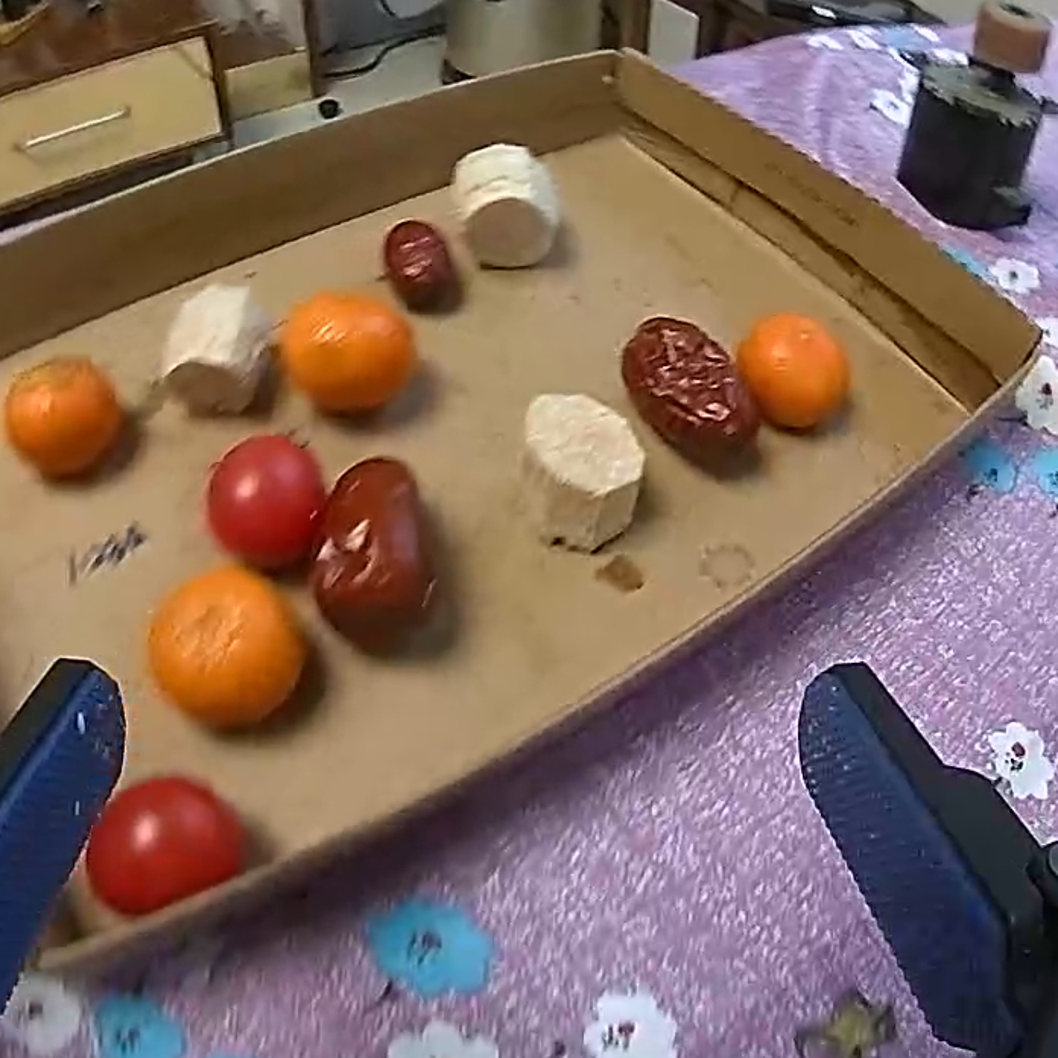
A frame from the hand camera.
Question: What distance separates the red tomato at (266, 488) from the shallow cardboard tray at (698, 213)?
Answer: about 20.4 cm

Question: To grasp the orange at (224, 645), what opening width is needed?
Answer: about 3.3 cm

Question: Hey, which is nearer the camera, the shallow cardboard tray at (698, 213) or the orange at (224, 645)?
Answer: the orange

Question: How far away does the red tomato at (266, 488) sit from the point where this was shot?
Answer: about 21.1 cm

